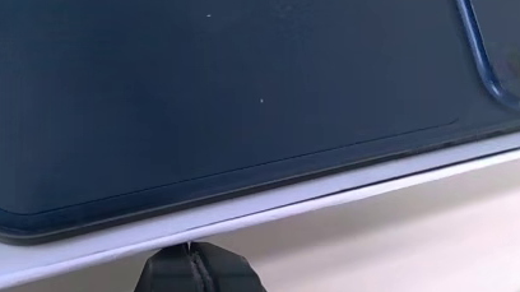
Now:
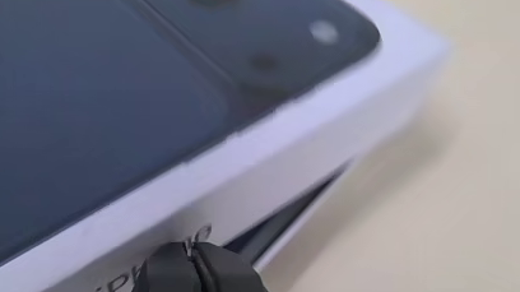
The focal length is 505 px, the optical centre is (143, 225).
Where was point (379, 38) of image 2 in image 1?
out of view
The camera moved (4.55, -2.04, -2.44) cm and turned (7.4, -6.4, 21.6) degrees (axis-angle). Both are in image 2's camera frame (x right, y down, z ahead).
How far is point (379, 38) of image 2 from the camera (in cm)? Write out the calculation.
Same point in image 1: out of view, so can't triangulate
Estimated depth ≈ 11.6 cm
